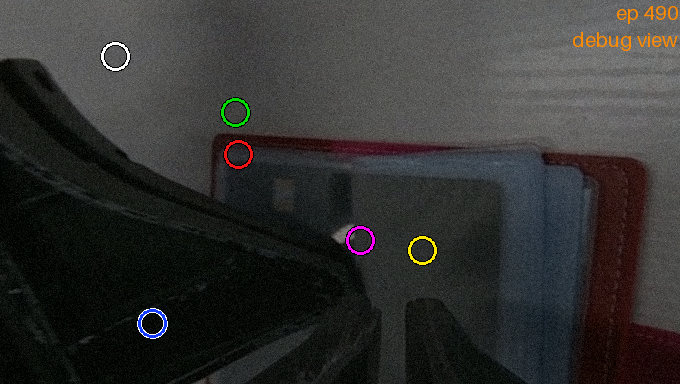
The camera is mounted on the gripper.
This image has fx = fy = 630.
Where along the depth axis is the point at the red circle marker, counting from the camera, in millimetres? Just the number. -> 233
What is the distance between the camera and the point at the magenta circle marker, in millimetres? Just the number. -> 194
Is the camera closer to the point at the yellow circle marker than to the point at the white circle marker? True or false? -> true
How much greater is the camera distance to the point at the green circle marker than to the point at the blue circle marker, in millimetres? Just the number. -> 64
